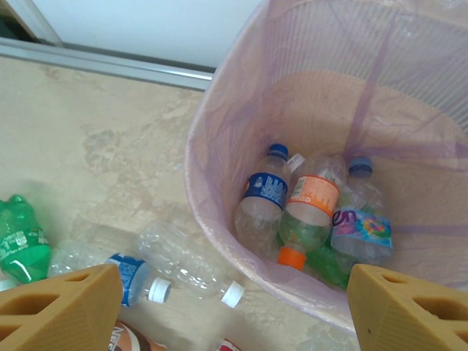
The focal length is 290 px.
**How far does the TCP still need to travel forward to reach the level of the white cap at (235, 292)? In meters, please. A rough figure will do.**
0.20 meters

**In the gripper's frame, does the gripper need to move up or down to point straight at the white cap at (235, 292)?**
Down

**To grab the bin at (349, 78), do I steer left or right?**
Right

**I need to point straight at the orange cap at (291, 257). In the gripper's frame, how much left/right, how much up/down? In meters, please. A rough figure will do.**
0.07 meters right / 0.18 meters down

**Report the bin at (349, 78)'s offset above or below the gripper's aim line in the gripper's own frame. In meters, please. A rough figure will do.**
0.03 meters up

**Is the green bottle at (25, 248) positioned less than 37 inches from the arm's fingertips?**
Yes

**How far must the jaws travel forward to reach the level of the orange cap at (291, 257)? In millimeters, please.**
198 millimeters

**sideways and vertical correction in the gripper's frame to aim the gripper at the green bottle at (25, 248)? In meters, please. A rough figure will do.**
0.29 meters left / 0.20 meters down

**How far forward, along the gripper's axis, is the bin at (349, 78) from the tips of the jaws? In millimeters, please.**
241 millimeters

